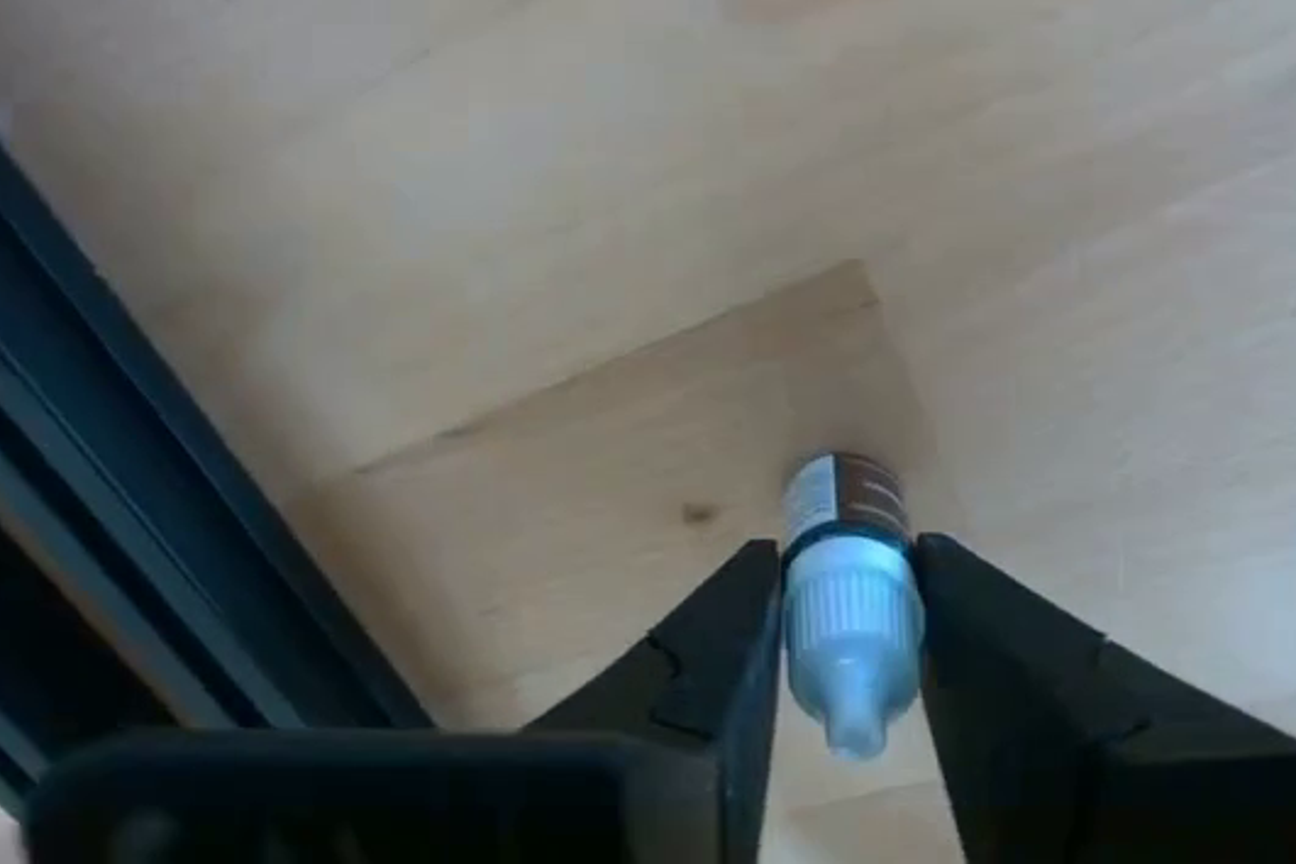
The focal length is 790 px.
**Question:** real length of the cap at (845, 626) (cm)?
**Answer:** 2.5 centimeters end to end.

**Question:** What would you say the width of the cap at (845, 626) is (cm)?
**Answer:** About 1.4 centimeters, judging by the image.

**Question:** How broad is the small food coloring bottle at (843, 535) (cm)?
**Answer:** Best guess: 1.6 centimeters.

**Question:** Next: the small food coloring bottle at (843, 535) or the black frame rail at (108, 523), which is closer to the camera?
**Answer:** The small food coloring bottle.

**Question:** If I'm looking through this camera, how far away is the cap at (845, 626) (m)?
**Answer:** About 0.085 meters from the camera.

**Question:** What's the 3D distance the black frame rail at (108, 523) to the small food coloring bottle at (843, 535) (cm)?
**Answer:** Around 11.0 centimeters.

